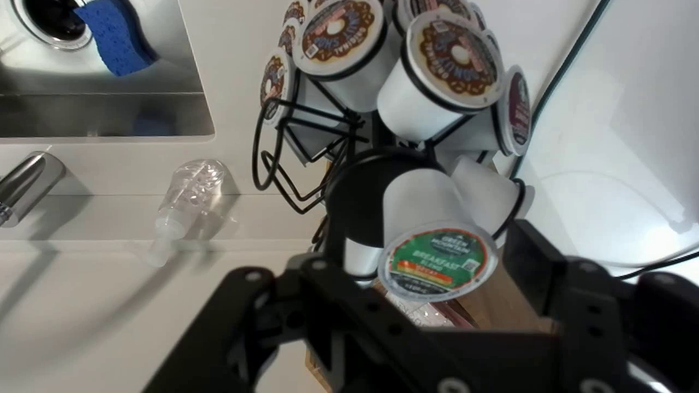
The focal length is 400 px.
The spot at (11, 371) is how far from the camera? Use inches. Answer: The depth is 18.3 in.
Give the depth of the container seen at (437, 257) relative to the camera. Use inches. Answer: It's roughly 6.5 in from the lens.
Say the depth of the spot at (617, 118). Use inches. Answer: Its depth is about 21.6 in.
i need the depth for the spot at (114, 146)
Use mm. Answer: About 599 mm.
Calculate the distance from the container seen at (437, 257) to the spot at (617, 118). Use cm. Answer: approx 52.2 cm
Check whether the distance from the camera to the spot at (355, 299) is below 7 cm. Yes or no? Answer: no
